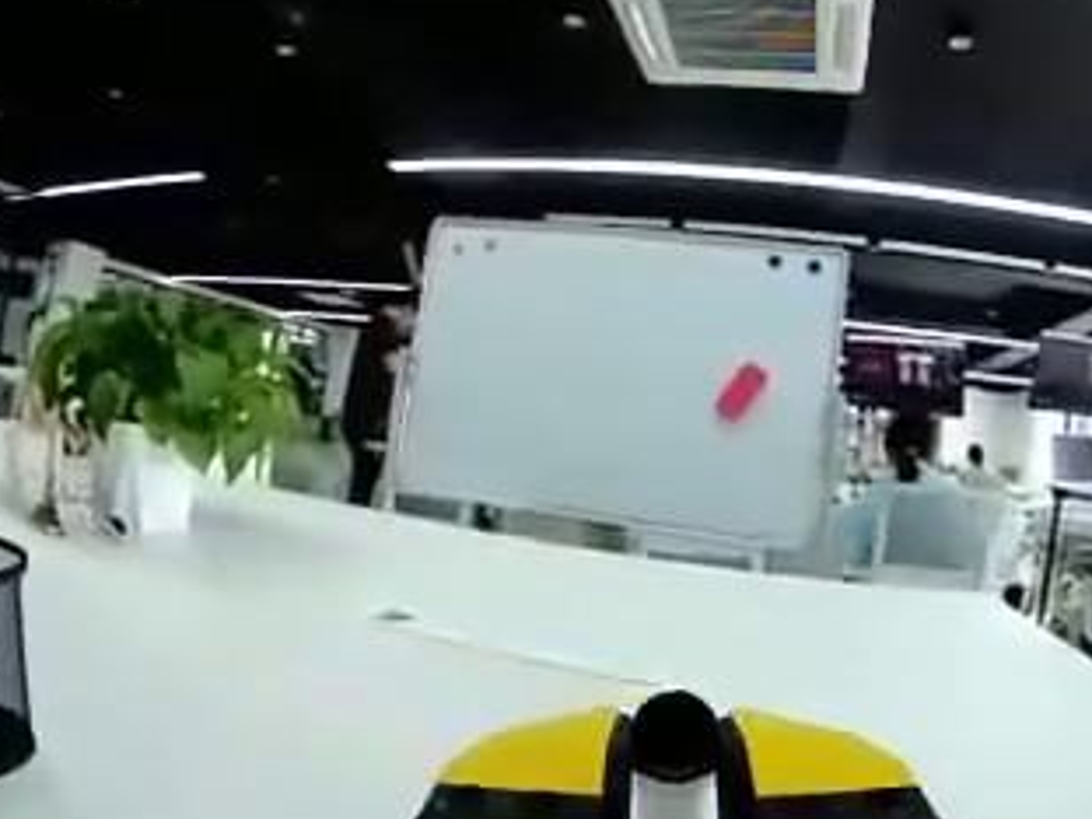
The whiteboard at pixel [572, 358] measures 2ft across.
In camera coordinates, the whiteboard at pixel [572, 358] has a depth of 5ft.
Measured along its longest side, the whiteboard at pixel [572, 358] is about 3ft.
